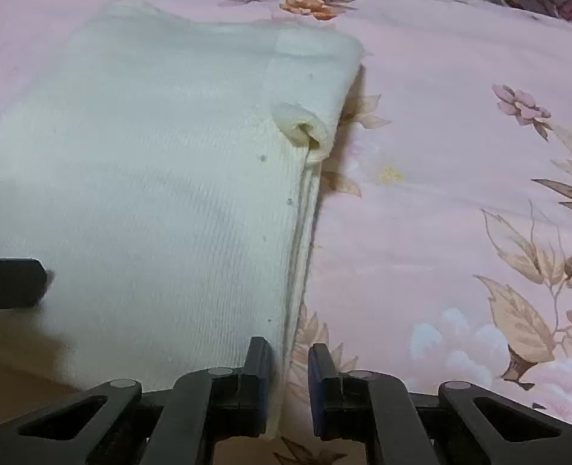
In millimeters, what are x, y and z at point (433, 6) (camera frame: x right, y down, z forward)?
(155, -241, 413)

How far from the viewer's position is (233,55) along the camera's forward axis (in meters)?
0.243

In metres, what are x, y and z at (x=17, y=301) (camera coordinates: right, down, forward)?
(-0.098, 0.025, 0.140)

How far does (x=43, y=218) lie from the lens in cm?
17.2

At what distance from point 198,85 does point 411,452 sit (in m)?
0.204

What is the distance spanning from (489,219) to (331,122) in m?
0.097

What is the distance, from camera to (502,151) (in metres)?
0.257

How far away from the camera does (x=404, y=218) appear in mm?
216

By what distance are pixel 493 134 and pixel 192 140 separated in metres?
0.194

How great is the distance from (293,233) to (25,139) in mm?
146

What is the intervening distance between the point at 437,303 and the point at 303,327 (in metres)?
0.060

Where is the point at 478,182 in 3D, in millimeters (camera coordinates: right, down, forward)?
(109, -29, 237)

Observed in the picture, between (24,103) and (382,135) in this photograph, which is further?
(382,135)

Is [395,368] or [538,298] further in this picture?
[538,298]

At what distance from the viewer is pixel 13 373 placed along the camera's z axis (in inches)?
6.02

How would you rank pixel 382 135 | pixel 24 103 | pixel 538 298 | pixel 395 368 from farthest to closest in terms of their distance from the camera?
1. pixel 382 135
2. pixel 24 103
3. pixel 538 298
4. pixel 395 368

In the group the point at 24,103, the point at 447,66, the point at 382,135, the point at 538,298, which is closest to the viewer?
the point at 538,298

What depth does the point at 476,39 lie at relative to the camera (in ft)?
1.212

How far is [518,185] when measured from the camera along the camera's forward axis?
23.7 cm

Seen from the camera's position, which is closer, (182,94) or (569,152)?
(182,94)

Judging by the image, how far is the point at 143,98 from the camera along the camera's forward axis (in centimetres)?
21.5

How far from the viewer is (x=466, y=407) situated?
0.076m

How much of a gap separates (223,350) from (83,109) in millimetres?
145
